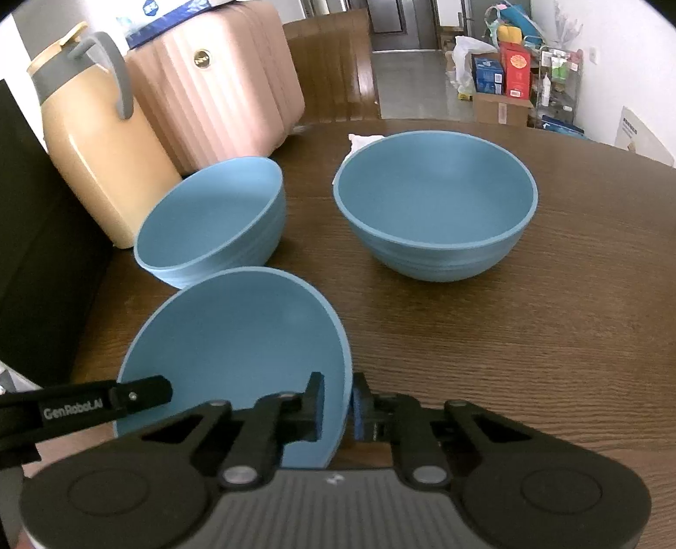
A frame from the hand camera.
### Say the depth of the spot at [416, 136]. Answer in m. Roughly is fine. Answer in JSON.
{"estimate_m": 0.27}

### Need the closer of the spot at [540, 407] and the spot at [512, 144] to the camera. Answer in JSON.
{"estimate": "spot at [540, 407]"}

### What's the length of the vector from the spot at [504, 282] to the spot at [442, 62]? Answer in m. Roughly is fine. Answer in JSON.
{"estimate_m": 3.98}

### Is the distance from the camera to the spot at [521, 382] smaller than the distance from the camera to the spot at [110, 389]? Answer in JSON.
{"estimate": false}

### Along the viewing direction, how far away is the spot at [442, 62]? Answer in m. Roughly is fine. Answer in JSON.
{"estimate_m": 3.08}

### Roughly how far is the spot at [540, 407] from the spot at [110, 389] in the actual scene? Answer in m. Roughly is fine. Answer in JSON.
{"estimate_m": 0.25}

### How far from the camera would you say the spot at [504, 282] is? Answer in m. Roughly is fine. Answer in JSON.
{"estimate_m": 0.23}

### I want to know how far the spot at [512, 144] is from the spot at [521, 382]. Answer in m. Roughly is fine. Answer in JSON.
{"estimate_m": 0.32}

